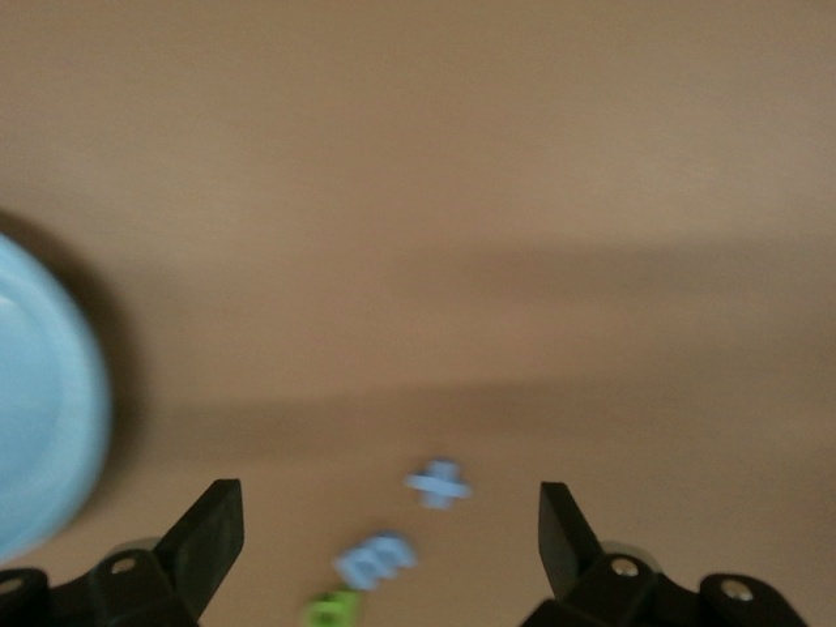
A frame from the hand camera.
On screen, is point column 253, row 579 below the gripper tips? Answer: Yes.
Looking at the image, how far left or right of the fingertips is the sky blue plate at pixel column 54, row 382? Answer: The left-right offset of the sky blue plate with respect to the end effector is 18.8 cm to the left.
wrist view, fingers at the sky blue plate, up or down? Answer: In this camera frame, the fingers aim at the sky blue plate once they move up.
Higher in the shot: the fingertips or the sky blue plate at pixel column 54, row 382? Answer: In the shot, the sky blue plate at pixel column 54, row 382 appears higher than the fingertips.
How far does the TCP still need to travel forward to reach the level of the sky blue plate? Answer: The axial distance from the jaws to the sky blue plate is 10.8 cm.
